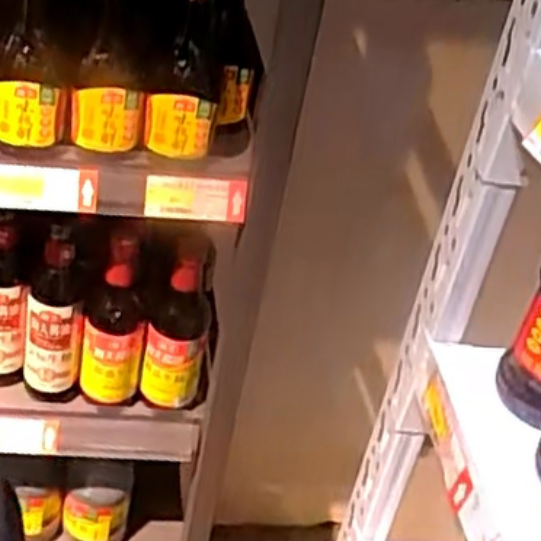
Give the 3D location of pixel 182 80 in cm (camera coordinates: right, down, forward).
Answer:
(-7.8, -17.0, 76.1)

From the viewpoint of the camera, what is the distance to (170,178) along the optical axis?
31.42 inches

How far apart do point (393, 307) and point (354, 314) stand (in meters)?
0.07

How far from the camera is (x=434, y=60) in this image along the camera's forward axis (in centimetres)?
126.3

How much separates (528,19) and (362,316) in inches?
42.32

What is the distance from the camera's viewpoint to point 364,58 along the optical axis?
4.147ft

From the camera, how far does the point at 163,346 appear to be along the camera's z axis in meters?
0.94

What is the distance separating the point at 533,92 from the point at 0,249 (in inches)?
22.34

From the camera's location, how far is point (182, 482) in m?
1.25

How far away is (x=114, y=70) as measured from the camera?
0.74 m

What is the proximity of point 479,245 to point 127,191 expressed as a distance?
12.87 inches

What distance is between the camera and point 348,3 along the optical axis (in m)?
1.16

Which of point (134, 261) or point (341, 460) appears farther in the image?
point (341, 460)

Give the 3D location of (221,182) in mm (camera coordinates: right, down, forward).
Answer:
(-46, -83, 812)

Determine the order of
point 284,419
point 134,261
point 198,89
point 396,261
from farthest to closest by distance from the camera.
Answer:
point 284,419 > point 396,261 > point 134,261 > point 198,89

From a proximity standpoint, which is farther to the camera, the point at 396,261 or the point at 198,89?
the point at 396,261

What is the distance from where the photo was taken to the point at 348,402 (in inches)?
67.93

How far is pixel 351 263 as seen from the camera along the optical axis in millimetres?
1523

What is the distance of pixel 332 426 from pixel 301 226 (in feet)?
1.56

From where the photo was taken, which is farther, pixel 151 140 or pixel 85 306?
pixel 85 306

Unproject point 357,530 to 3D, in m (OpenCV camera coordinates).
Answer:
(0.076, 0.233, 0.831)

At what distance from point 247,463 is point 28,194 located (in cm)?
118.9

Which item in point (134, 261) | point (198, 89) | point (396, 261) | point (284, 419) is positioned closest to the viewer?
point (198, 89)
